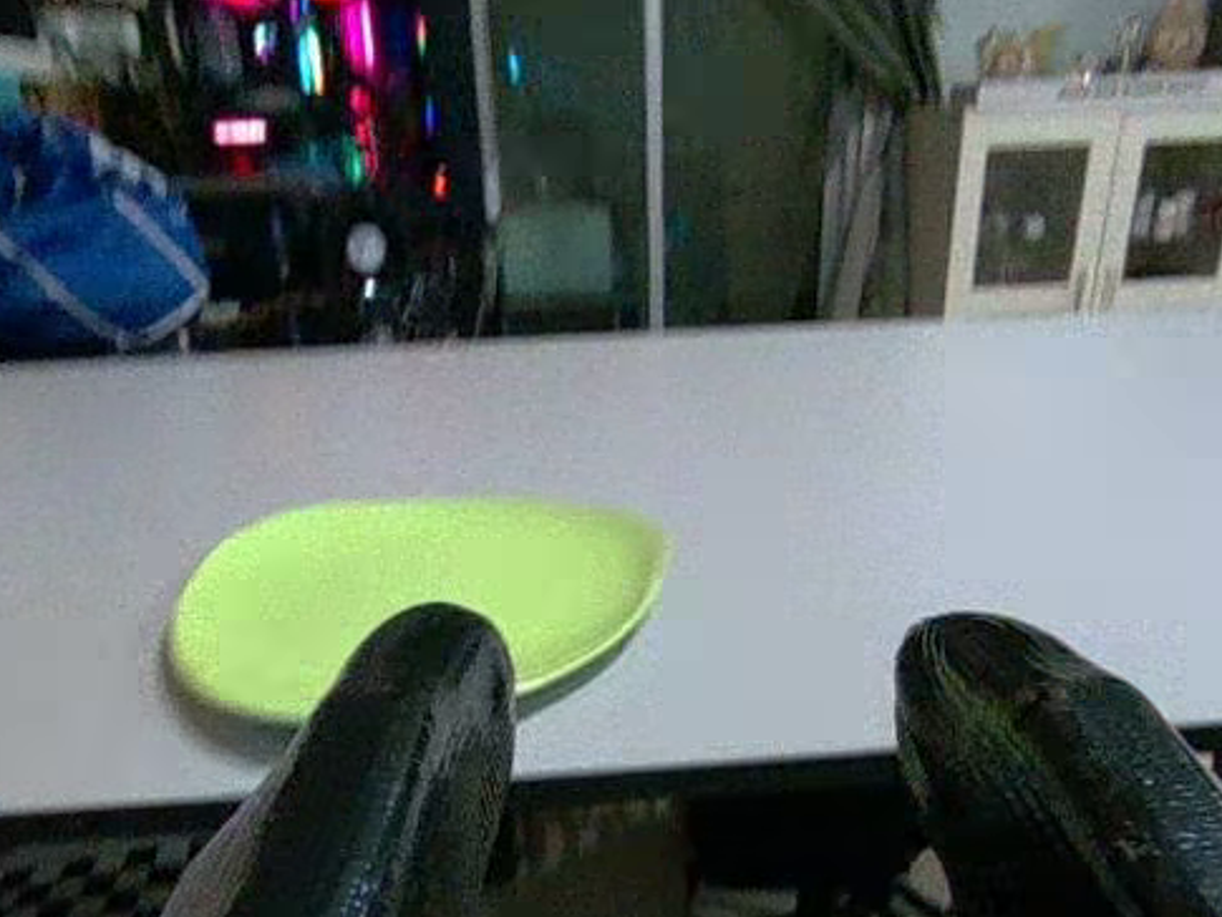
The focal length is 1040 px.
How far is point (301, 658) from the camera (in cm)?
40.6
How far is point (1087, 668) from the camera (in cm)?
8.1
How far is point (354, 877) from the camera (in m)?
0.061
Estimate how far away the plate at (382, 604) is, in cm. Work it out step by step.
Real size ≈ 20.3 cm
Edges: (169, 629), (665, 573)
Apparent size = √((665 - 169)² + (629 - 573)²) = 499 px
Depth = focal length × real size / apparent size = 1040 × 20.3 / 499 = 42.3 cm
